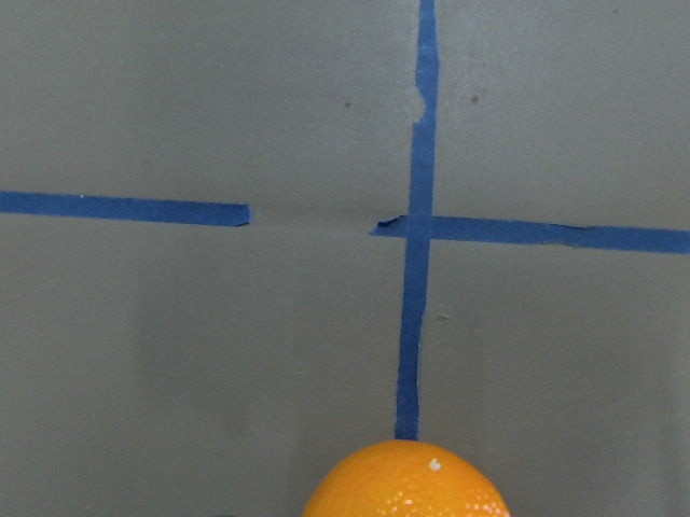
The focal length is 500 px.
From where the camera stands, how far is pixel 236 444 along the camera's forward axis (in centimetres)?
20.6

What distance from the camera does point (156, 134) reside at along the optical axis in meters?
0.222

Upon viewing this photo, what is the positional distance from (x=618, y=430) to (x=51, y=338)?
23.9cm

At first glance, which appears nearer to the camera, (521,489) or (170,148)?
(521,489)

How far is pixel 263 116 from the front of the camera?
0.220m

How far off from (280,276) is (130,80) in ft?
0.370

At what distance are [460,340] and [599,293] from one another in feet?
0.199

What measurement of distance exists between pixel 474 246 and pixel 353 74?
9.2 cm

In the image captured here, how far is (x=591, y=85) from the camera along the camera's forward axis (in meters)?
0.216

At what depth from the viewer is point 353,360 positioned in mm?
207

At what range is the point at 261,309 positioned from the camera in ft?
0.693

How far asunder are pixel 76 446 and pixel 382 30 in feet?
0.731

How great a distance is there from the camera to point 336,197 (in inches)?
8.46

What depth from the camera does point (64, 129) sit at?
22.4 cm

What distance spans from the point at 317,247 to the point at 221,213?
44 mm

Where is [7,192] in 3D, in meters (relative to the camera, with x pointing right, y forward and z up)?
(-0.152, 0.222, 0.029)

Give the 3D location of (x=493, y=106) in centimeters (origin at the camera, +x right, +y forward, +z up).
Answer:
(6.4, 21.6, 6.6)

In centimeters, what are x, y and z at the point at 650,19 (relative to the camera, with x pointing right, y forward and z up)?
(13.4, 21.8, 10.4)

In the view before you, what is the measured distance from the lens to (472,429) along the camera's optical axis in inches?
7.96
